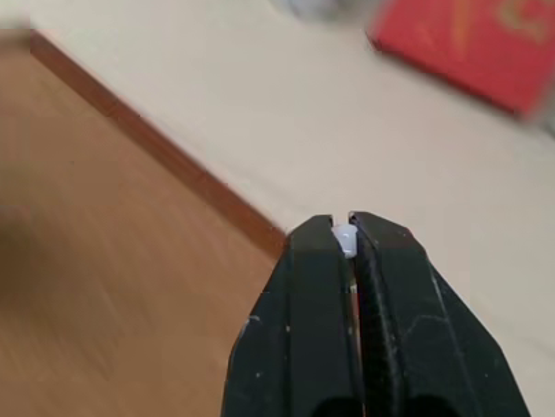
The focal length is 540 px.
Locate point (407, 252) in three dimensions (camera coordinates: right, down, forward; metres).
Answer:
(0.019, 0.006, 0.079)

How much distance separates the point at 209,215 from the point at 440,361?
0.764 feet

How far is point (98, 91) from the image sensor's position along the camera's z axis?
0.338 m

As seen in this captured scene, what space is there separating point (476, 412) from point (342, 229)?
1.54 inches

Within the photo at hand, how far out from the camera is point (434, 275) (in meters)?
0.075

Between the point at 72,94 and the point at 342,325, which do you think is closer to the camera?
the point at 342,325

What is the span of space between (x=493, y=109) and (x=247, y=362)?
491mm

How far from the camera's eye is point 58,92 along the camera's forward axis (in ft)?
1.083

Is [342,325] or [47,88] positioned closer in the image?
[342,325]

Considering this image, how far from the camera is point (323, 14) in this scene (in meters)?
0.549

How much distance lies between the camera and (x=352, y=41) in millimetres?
520

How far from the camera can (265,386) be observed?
62 millimetres

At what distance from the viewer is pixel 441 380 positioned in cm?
6.1

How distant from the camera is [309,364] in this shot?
6.1cm

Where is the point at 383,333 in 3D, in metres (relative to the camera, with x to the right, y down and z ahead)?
(0.013, 0.015, 0.067)

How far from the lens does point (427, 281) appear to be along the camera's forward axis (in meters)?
0.073

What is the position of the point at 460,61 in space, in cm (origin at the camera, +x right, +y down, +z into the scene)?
(17.7, -14.2, 50.9)

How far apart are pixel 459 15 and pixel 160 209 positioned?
1.234 feet

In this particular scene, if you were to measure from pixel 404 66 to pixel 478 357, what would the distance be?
48.6 cm

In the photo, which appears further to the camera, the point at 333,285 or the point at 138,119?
the point at 138,119

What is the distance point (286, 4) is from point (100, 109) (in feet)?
0.930
